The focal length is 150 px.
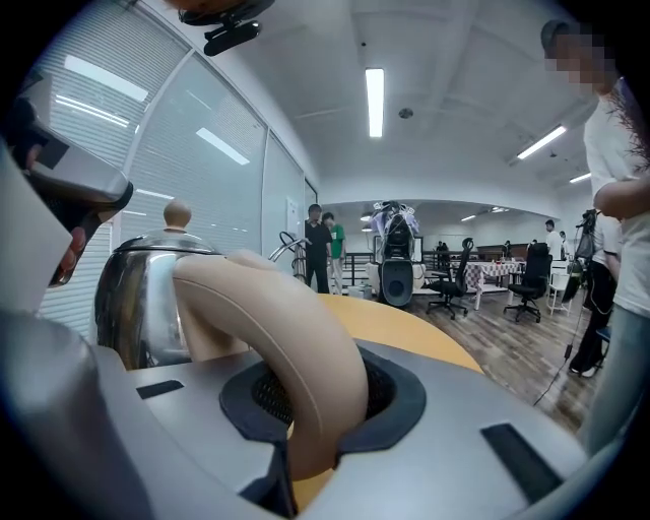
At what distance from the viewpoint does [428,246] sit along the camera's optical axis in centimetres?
457.5

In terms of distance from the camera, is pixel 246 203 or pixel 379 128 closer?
pixel 246 203

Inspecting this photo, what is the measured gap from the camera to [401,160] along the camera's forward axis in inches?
119.14

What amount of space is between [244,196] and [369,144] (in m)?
3.375

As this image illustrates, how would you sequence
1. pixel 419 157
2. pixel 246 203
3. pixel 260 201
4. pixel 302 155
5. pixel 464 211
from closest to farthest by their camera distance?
1. pixel 246 203
2. pixel 260 201
3. pixel 302 155
4. pixel 419 157
5. pixel 464 211

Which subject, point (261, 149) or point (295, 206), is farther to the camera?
point (295, 206)

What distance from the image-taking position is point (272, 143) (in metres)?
1.448

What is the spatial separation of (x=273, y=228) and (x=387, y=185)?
286.5cm

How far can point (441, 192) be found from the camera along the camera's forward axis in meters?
2.880

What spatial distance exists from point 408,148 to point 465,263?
2.970 m

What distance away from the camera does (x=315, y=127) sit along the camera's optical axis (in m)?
2.591

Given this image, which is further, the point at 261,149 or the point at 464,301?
the point at 464,301

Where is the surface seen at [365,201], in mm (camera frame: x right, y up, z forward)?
(888, 1354, 3300)

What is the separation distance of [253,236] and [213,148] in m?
0.758

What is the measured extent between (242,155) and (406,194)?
3.303 meters

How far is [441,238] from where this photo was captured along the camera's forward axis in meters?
4.392

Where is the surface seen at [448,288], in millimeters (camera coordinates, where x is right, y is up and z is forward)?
(1740, -397, 1826)

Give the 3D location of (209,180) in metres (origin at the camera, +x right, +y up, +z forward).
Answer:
(-0.760, 0.529, 0.791)

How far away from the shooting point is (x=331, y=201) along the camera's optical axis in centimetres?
344.3

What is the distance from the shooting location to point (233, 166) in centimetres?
96.9

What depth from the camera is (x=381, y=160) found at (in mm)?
3130

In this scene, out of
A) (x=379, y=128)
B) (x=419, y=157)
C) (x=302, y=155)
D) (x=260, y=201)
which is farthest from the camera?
(x=419, y=157)

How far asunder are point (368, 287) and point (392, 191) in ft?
7.315
